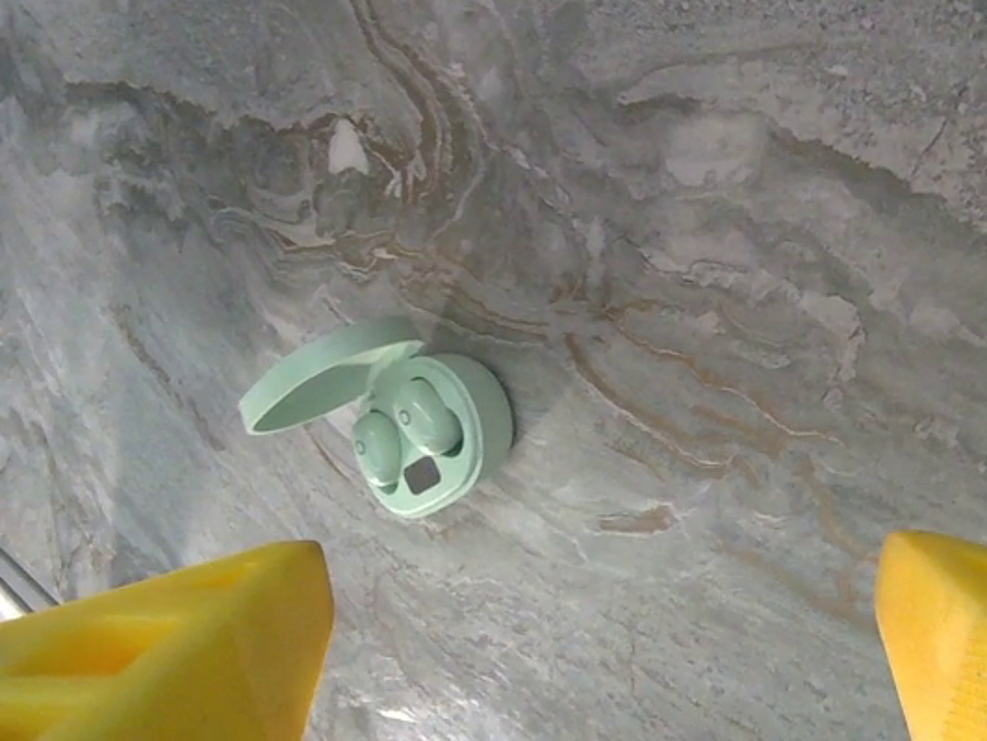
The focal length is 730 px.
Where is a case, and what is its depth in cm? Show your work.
Location: (381, 426)
Endpoints: (289, 355), (495, 469)
Apparent size = √((495 − 289)² + (469 − 355)²) = 235 px
Real size ≈ 6.0 cm
Distance from the camera = focal length × real size / apparent size = 730 × 6.0 / 235 = 18.6 cm
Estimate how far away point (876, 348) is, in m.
0.140
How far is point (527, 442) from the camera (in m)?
0.202
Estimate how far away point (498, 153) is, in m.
0.195
